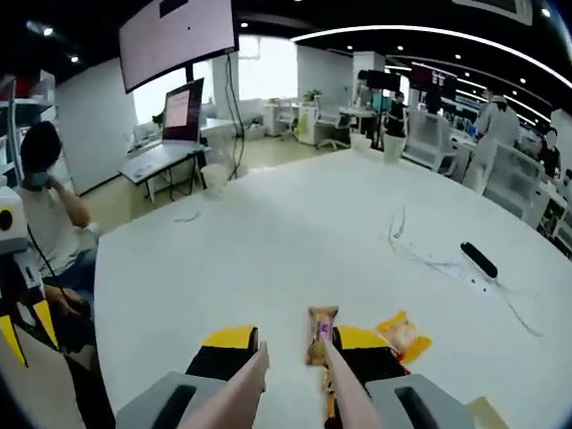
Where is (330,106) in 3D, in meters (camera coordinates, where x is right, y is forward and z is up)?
(0.726, 3.194, 1.825)

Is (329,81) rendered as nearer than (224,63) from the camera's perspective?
No

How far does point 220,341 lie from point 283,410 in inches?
6.96

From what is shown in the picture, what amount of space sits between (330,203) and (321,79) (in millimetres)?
5681

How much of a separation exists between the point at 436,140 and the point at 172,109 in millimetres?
1941

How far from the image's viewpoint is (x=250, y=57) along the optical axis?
12.474ft

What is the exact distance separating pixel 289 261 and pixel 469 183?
7.958 feet

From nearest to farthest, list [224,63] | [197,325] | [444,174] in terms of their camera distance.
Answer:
1. [197,325]
2. [444,174]
3. [224,63]

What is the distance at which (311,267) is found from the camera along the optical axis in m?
0.34

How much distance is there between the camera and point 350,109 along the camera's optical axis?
130.34 inches

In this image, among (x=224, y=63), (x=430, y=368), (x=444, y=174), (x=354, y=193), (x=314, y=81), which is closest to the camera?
(x=430, y=368)

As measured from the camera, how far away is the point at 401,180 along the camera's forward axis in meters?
0.65

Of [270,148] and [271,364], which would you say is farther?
[270,148]

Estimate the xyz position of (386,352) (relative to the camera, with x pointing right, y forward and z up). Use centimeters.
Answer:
(4.2, 6.8, -5.7)

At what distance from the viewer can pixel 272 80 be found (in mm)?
4323

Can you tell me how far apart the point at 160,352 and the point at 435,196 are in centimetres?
77.4

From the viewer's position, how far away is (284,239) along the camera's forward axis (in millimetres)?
406

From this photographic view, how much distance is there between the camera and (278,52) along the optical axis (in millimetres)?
4030

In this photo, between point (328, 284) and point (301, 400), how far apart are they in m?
0.18

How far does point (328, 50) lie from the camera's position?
446.2 centimetres

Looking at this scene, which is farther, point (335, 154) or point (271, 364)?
point (335, 154)

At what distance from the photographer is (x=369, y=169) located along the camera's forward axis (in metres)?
0.72

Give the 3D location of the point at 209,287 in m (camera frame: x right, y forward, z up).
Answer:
(-0.123, 0.309, -0.114)
